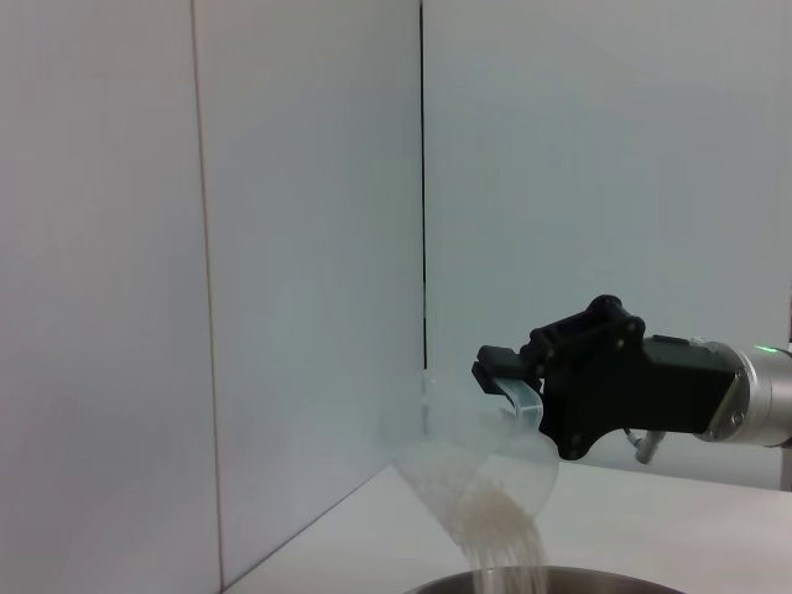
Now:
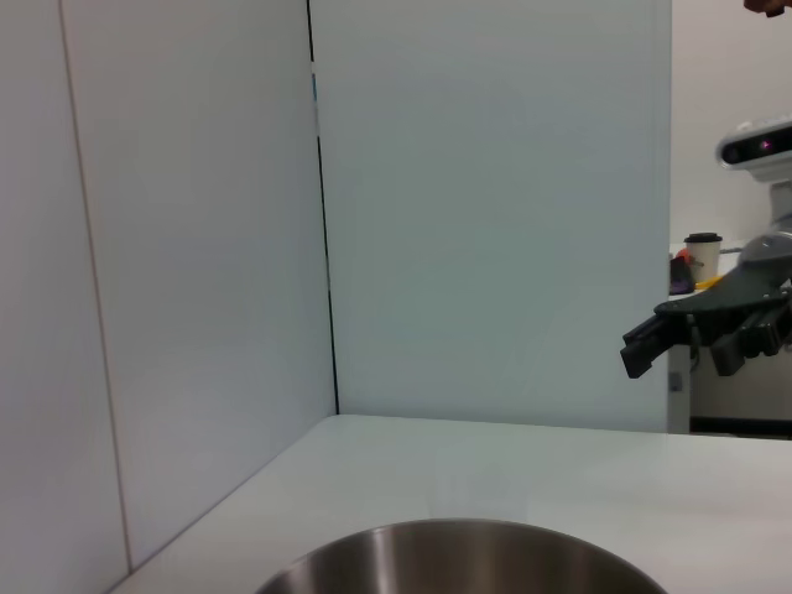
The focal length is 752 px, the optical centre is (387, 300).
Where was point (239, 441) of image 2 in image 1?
[331, 466]
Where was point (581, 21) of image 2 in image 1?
[703, 57]
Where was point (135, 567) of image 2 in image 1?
[227, 584]
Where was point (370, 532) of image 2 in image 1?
[476, 574]
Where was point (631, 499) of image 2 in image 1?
[743, 560]
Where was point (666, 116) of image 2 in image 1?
out of view
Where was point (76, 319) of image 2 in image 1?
[190, 335]
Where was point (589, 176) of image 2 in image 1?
[706, 215]
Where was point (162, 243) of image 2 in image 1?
[272, 265]
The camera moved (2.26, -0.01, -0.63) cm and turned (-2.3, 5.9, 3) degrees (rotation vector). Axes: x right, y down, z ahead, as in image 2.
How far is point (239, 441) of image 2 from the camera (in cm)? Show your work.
Same point in image 1: (331, 466)
Lens distortion: small
With the camera's turn undone = (331, 466) rotated by (2.3, -5.9, -3) degrees = (261, 441)
Disparity in x = 261 - 239 = 22 px
Pixels from centre = 261 - 387 = -126 px
Depth = (focal length · move right - pixels from centre · move ahead) / disparity = (752 · 2.26 - (-126) · (-0.63)) / 22 = (1699.52 - 79.38) / 22 = 1620.14 / 22 = 73.6 cm
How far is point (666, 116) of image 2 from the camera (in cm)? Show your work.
Same point in image 1: out of view, so can't triangulate
Depth ≈ 76.8 cm
